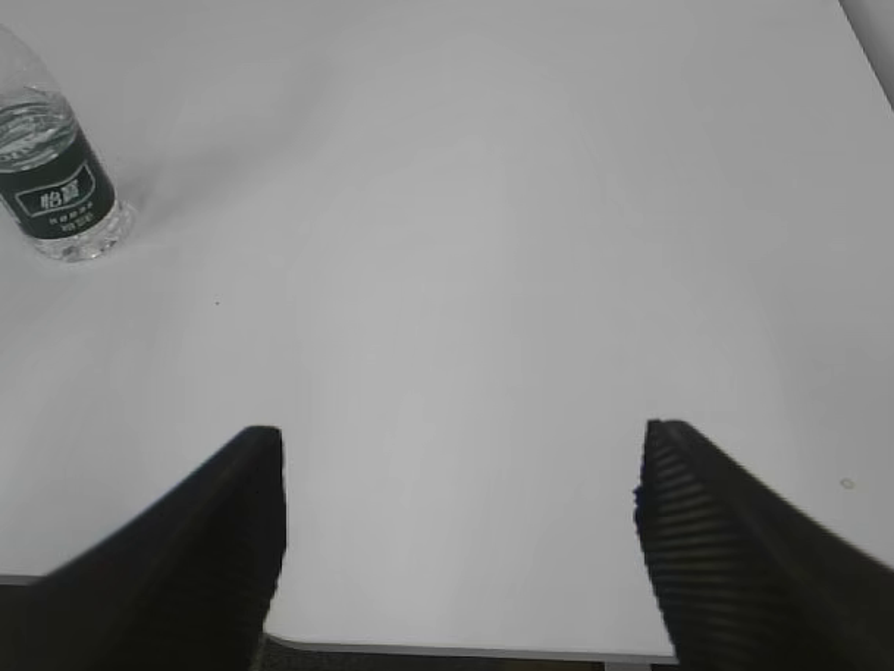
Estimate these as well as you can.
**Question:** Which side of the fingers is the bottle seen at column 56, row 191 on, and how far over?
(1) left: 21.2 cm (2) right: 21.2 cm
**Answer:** (1)

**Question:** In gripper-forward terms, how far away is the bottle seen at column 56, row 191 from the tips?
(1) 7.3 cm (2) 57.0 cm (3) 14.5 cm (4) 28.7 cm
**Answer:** (4)

